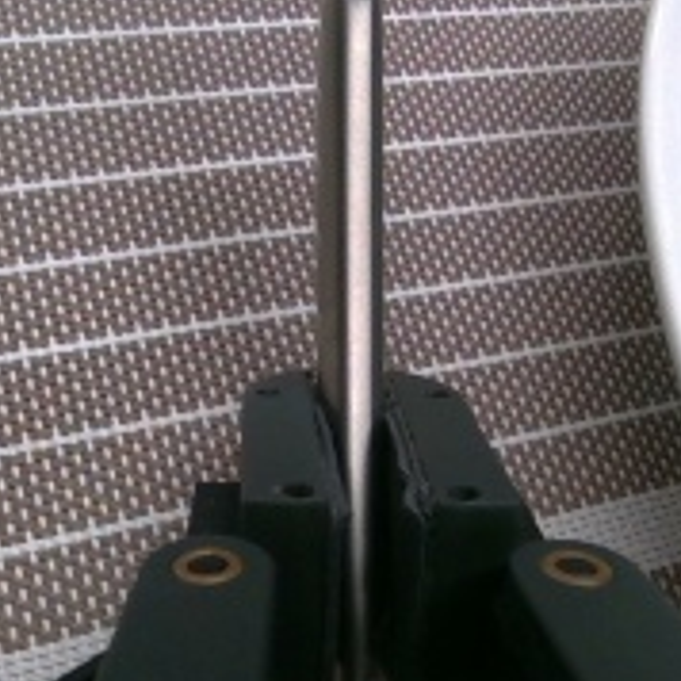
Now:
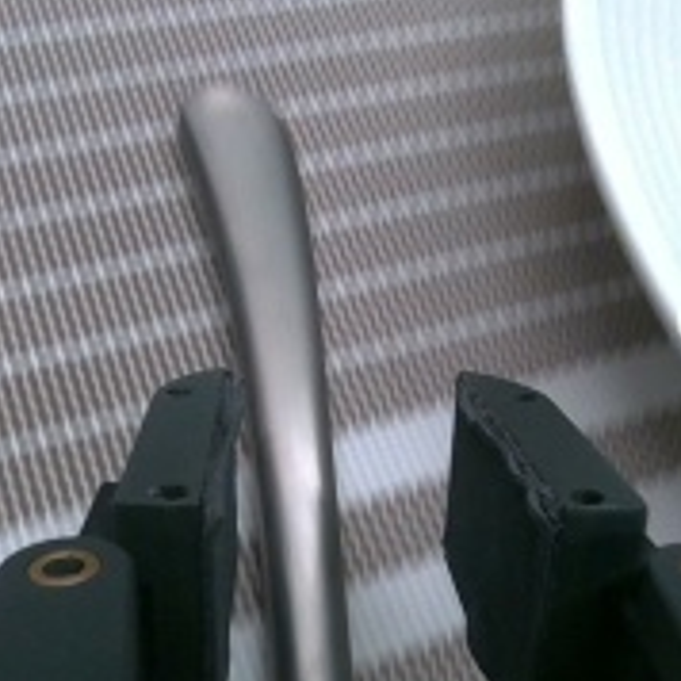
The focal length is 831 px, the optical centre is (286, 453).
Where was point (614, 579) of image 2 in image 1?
on the gripper
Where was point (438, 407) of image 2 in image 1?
hidden
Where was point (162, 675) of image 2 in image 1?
on the gripper
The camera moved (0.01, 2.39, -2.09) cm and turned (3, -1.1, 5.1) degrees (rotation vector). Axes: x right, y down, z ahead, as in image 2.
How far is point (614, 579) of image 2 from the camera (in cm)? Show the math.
Match in image 1: it moves with the camera, so can't triangulate
Estimated depth ≈ 7.5 cm
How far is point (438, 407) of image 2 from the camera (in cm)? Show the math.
Match in image 1: hidden, so can't triangulate
Estimated depth ≈ 13.4 cm
